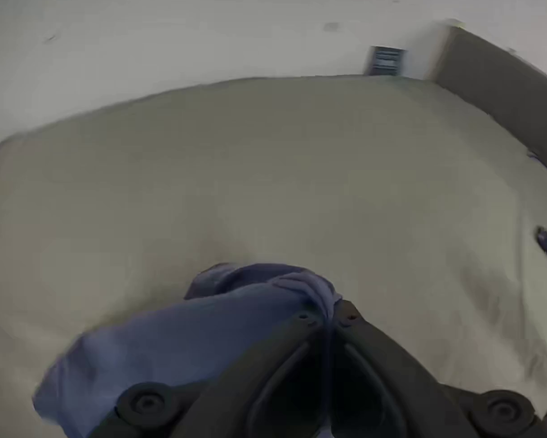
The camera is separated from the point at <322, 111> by 65 cm.
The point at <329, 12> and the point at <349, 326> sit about 98 cm from each other.
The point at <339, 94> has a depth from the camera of 73 cm.
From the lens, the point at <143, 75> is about 69 cm away.
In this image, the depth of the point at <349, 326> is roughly 9 cm.
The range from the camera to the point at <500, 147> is 58 cm.
